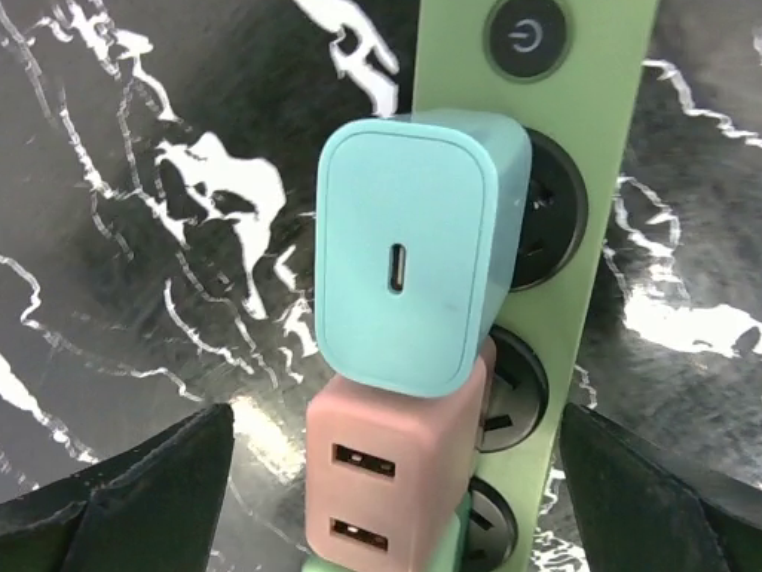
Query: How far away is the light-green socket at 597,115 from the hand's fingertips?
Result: 8.4 centimeters
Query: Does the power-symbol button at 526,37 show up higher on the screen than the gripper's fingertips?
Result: yes
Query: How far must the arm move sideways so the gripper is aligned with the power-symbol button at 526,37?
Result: right: 2.7 centimeters
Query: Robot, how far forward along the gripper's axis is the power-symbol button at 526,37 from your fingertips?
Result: 4.1 centimeters
